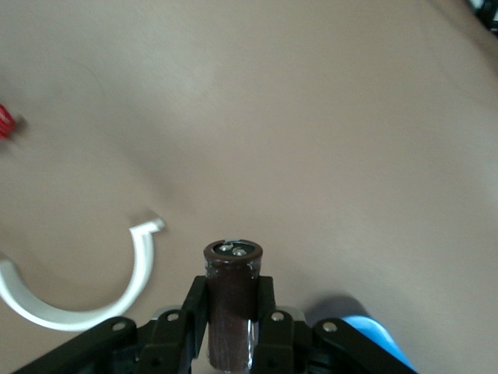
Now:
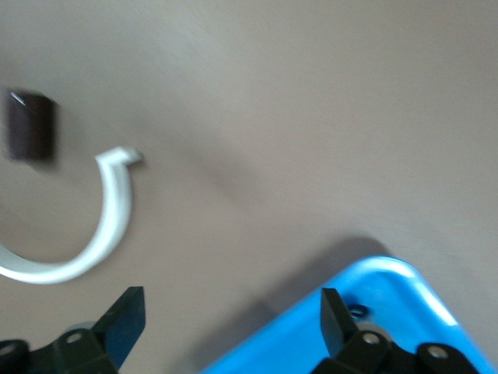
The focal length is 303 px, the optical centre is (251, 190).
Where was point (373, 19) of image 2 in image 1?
[359, 127]
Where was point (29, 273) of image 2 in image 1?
[58, 320]
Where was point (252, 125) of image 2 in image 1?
[259, 203]
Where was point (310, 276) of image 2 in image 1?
hidden
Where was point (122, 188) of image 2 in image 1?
[147, 250]
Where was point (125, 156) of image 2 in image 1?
[153, 226]
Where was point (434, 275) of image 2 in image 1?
[396, 327]
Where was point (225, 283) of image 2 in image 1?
hidden
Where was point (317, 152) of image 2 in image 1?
[311, 228]
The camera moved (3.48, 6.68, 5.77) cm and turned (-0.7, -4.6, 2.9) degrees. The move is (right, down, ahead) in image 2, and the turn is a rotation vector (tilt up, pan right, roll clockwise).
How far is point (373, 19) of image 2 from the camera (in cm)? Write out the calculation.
Same point in image 1: (359, 127)
Lens distortion: small
Without the rotation = (359, 127) rotated by (0.7, 4.6, -2.9) degrees = (384, 115)
Disparity in y = 115 - 19 = 96 px
Pixels from centre = 115 - 190 = -75 px
Depth = (focal length × move down - pixels from centre × move ahead) / disparity = (303 × 6.68 - (-75) × 5.77) / 96 = (2024.04 - (-432.75)) / 96 = 2456.79 / 96 = 25.6 cm
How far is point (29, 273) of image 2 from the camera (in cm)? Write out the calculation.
Same point in image 1: (58, 320)
Lens distortion: small
Without the rotation = (58, 320) rotated by (0.7, 4.6, -2.9) degrees = (98, 318)
Disparity in x = 98 - 29 = 69 px
Pixels from centre = 98 - 251 = -153 px
Depth = (focal length × move right - pixels from centre × move ahead) / disparity = (303 × 3.48 - (-153) × 5.77) / 69 = (1054.44 - (-882.81)) / 69 = 1937.25 / 69 = 28.1 cm
